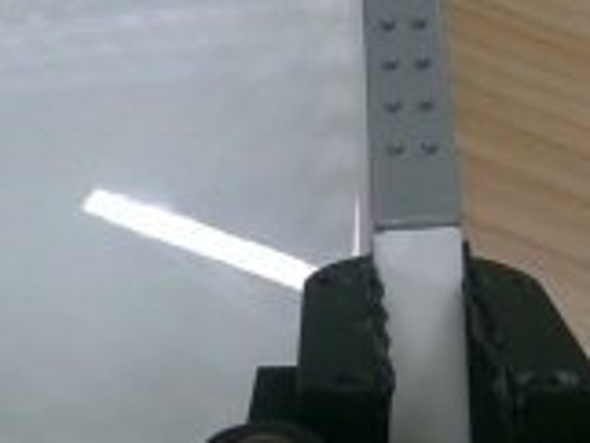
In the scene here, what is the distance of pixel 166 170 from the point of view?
0.185m

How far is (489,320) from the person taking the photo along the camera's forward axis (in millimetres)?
83

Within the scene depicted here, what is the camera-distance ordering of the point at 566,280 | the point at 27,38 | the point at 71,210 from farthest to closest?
the point at 27,38 → the point at 71,210 → the point at 566,280

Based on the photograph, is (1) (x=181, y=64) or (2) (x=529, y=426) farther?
(1) (x=181, y=64)

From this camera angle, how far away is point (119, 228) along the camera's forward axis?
0.182m

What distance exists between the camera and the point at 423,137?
0.098m

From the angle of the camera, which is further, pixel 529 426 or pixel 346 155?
pixel 346 155

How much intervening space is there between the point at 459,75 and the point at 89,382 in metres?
0.109

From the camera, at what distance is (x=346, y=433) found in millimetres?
72

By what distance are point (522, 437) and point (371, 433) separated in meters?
0.014

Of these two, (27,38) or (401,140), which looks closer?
(401,140)

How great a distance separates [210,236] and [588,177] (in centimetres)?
8.4

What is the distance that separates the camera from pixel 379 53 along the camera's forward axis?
4.17 inches

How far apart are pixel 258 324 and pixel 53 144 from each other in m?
0.070

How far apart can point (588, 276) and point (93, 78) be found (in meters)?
0.125

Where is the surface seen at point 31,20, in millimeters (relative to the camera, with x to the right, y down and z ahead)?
(-66, -51, 210)

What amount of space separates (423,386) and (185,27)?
133mm

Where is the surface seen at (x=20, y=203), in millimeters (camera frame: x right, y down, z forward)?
(-63, -4, 191)

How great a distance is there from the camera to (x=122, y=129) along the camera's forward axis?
0.630ft

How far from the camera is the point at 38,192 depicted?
191 mm

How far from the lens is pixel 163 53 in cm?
19.7

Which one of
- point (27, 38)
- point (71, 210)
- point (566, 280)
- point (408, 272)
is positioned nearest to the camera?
point (408, 272)

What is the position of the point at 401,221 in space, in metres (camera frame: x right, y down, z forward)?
(0.013, 0.000, 0.095)
